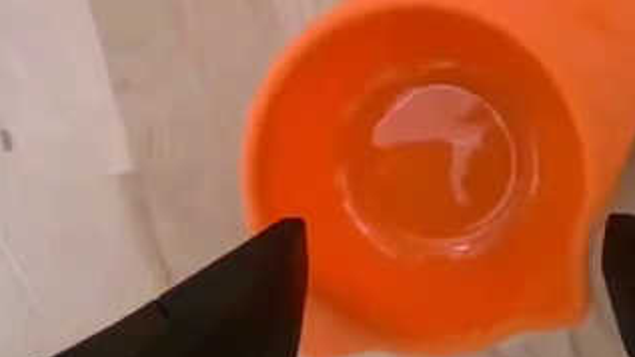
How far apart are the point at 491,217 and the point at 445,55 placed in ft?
0.109

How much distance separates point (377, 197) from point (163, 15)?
67 millimetres

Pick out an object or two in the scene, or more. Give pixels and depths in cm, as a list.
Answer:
- orange cup (427, 183): 12.8 cm

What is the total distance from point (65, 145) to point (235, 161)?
0.048m

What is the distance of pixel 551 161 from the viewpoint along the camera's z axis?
0.116m

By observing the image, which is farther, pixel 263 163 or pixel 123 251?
pixel 123 251

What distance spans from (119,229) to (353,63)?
8.3 centimetres

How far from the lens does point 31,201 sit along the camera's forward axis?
180 mm

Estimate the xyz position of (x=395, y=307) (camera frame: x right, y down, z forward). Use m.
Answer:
(0.015, 0.024, 0.120)

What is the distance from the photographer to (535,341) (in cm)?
13.4

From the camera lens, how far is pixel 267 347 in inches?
3.36

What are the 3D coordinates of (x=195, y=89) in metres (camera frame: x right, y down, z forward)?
(-0.028, -0.021, 0.153)

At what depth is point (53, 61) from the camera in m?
0.168

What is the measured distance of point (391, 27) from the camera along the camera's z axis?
0.370 ft

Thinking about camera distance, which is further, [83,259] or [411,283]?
[83,259]

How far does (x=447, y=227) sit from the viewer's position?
12.8 centimetres

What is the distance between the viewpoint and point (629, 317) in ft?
0.305

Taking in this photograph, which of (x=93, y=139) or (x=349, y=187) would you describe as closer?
(x=349, y=187)
